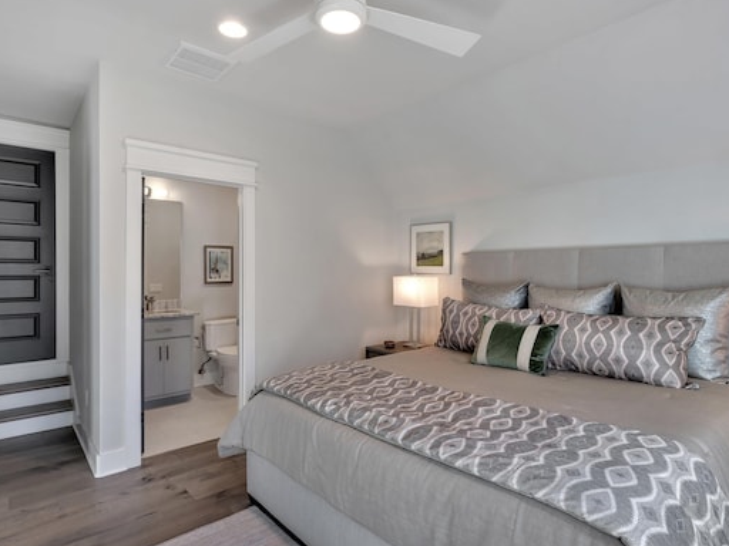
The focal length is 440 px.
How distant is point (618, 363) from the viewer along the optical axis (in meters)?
2.45

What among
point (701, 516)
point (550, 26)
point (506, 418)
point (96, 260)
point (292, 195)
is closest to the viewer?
point (701, 516)

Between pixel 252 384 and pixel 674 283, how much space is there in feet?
9.76

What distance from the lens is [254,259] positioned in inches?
135

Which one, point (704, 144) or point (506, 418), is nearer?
point (506, 418)

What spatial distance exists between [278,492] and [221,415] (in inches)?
76.9

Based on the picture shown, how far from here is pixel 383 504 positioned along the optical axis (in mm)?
1599

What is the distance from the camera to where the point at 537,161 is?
131 inches

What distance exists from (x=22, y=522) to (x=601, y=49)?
396 centimetres

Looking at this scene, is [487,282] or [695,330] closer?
[695,330]

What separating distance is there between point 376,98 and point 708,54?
1.96m

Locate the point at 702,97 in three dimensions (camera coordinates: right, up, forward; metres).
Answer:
(1.84, 0.96, 2.42)

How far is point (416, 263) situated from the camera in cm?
442

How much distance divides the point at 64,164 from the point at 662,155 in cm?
478

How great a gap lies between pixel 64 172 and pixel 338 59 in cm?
291

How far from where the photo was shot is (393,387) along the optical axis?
2226 mm

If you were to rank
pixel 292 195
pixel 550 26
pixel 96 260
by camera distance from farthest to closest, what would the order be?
pixel 292 195
pixel 96 260
pixel 550 26

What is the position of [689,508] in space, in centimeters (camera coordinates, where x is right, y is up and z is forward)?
(90, -65, 123)

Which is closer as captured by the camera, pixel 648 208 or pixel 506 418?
pixel 506 418

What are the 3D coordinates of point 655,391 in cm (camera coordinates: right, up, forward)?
(145, -59, 221)

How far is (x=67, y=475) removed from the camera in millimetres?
2775

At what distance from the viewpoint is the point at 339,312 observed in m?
4.08

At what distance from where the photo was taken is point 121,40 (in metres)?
2.44
